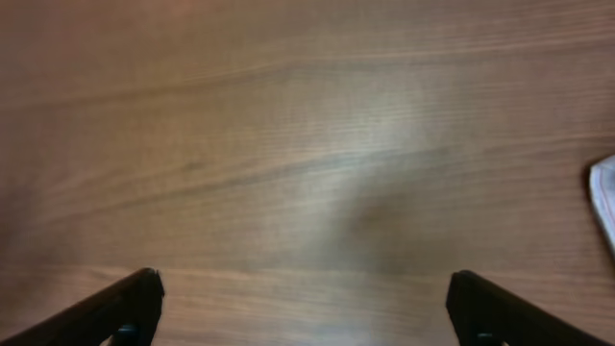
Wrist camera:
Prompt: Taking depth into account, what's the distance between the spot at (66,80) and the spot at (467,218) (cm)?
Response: 49 cm

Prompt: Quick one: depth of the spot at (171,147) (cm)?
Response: 36 cm

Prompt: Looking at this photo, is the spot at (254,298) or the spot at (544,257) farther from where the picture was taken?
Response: the spot at (254,298)

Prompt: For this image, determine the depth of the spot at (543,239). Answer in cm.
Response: 28 cm

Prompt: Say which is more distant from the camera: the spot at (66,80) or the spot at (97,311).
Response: the spot at (66,80)

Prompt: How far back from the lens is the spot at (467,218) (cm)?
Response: 29 cm

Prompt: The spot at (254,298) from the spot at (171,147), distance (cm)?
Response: 19 cm

